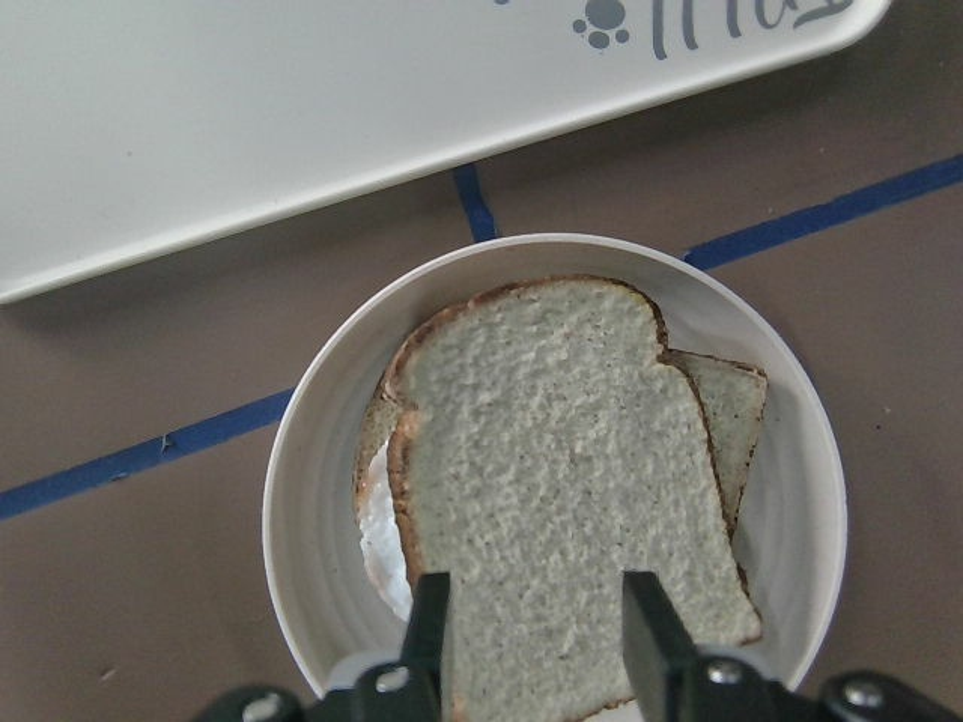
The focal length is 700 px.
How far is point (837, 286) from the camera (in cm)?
26.4
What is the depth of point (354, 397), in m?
0.25
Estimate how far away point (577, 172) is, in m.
0.26
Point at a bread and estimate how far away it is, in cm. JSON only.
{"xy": [549, 459], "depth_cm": 22.2}
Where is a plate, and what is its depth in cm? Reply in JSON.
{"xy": [790, 534], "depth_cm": 25.0}
